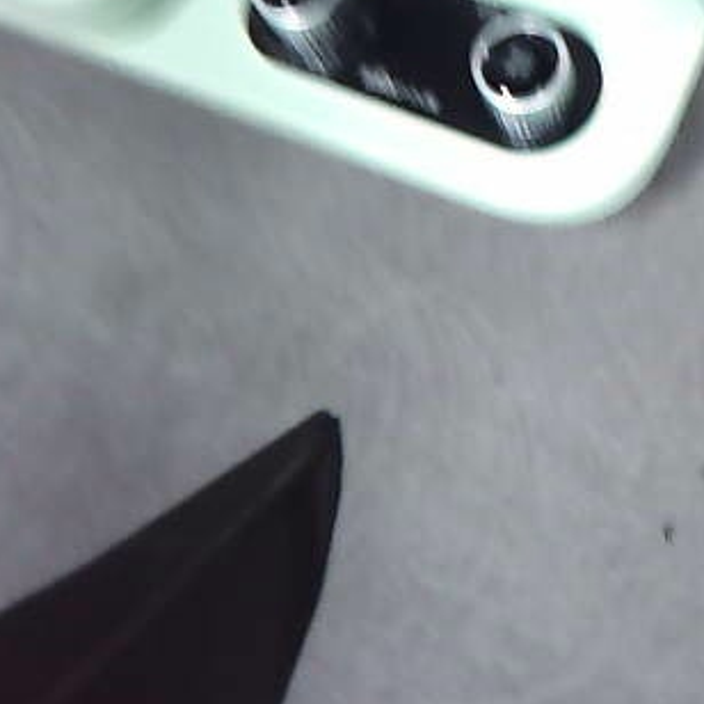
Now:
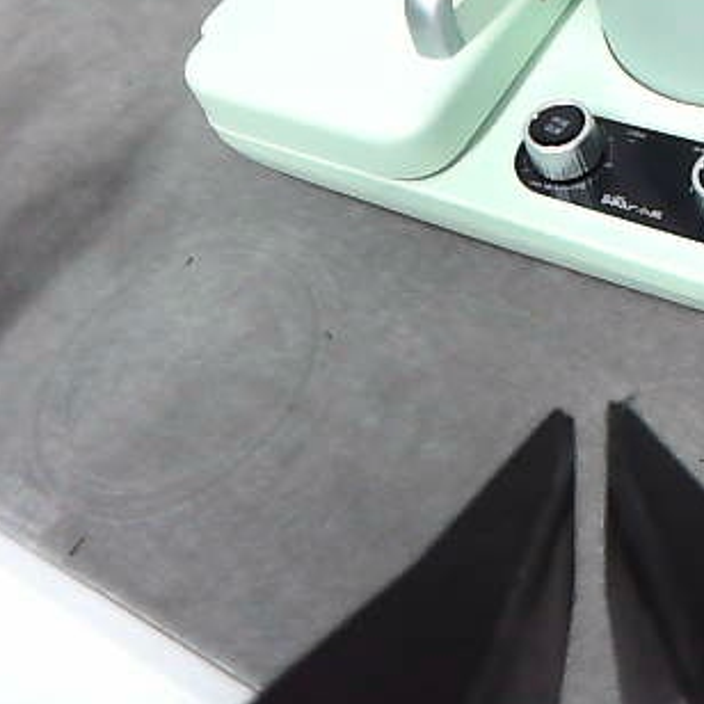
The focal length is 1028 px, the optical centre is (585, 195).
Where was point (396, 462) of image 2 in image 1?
[140, 387]
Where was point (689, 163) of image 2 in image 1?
[469, 35]
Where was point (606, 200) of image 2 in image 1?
[367, 75]
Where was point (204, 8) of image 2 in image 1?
out of view
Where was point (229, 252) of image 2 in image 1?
out of view
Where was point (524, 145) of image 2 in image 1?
[255, 6]
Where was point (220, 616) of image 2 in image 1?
out of view
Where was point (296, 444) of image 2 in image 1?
[13, 366]
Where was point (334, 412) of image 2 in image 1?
[56, 324]
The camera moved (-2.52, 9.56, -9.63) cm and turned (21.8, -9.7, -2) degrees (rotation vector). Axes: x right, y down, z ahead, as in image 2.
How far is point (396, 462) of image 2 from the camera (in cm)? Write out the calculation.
Match in image 1: (140, 387)
Lens distortion: small
Without the rotation = (140, 387) rotated by (-21.8, 9.7, 2) degrees = (271, 804)
Shift in y = 804 − 462 = 342 px
Pixels from centre = 804 − 195 = 609 px
Depth = (focal length × move down − pixels from centre × move ahead) / shift = (1028 × 9.56 − 609 × (-9.63)) / 342 = (9827.68 − (-5864.67)) / 342 = 15692.35 / 342 = 45.9 cm
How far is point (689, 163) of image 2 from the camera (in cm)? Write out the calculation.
Match in image 1: (469, 35)
Lens distortion: small
Without the rotation = (469, 35) rotated by (-21.8, 9.7, 2) degrees = (644, 431)
Shift in y = 431 − 163 = 268 px
Pixels from centre = 431 − 195 = 236 px
Depth = (focal length × move down − pixels from centre × move ahead) / shift = (1028 × 9.56 − 236 × (-9.63)) / 268 = (9827.68 − (-2272.68)) / 268 = 12100.36 / 268 = 45.2 cm
